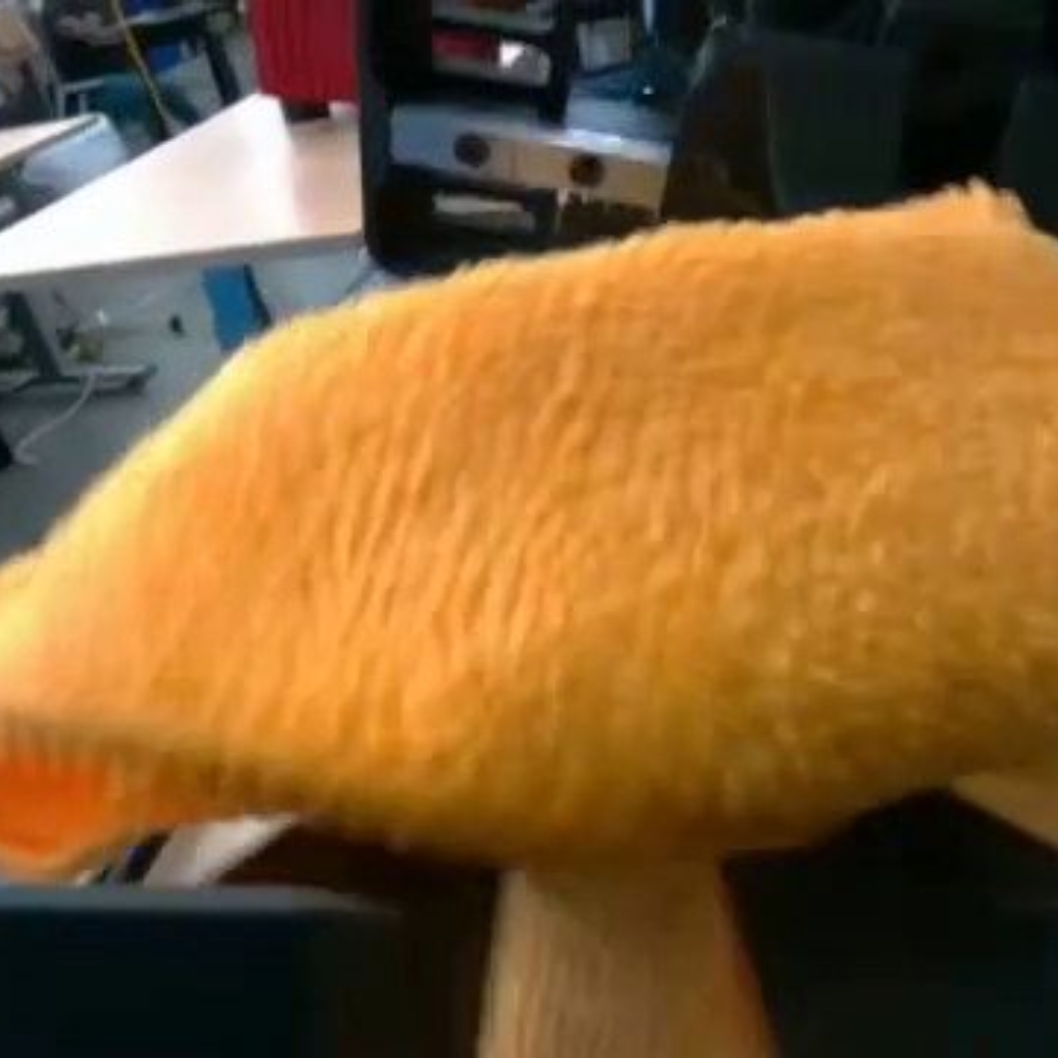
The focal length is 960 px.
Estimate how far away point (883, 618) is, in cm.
6.1
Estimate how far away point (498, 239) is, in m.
0.178
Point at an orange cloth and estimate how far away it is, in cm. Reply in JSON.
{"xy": [674, 539], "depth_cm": 6.5}
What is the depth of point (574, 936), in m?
0.074
